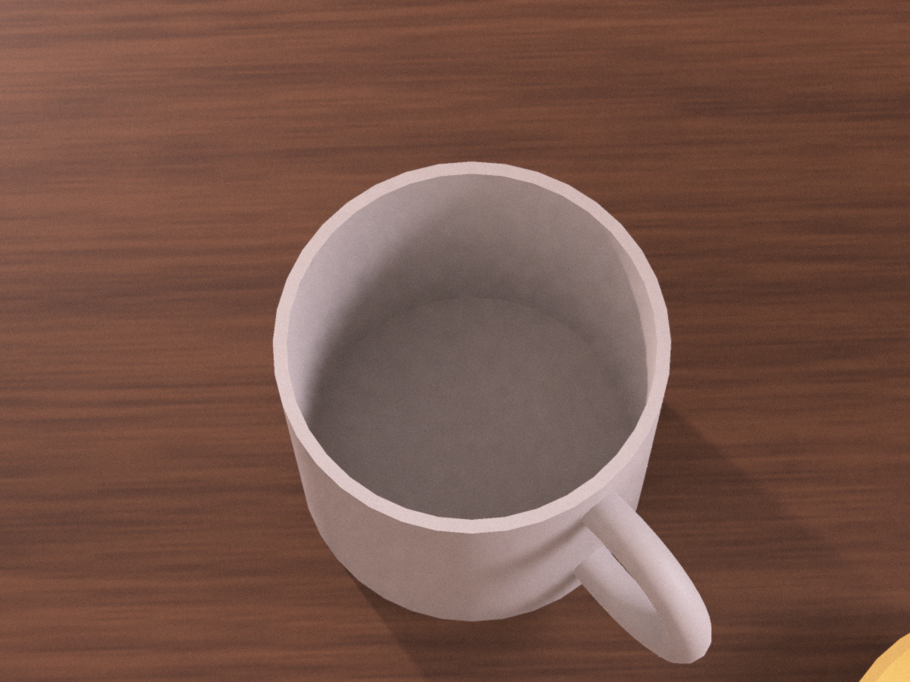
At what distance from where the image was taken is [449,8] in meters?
0.59

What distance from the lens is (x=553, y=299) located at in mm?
545

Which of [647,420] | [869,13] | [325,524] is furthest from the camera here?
[869,13]

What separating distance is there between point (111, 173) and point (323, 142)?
0.06m

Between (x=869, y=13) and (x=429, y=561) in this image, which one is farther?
(x=869, y=13)

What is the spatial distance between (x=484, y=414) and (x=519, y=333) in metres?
0.02

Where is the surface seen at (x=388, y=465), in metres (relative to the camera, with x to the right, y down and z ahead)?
(-0.016, 0.031, 0.543)

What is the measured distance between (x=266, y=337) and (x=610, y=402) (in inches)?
3.52

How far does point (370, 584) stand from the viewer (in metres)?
0.53

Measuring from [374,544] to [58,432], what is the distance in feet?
0.34

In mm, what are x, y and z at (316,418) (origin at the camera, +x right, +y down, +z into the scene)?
(-35, 19, 547)

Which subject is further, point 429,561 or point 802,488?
point 802,488

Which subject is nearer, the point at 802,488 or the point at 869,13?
the point at 802,488

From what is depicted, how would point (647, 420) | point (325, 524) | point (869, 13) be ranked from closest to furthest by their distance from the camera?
point (647, 420) → point (325, 524) → point (869, 13)

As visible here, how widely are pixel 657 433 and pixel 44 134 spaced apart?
18.1 centimetres

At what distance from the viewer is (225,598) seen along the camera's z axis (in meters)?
0.54

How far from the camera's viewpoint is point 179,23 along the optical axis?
1.944 feet

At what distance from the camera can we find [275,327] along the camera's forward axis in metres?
0.48

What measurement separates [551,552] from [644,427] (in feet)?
0.13

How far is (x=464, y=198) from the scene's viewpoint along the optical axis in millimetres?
502

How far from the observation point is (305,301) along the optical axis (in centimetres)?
49.3

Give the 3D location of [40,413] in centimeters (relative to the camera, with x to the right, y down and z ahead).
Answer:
(-10.5, 1.8, 55.3)

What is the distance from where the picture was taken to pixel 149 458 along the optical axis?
54.8 cm
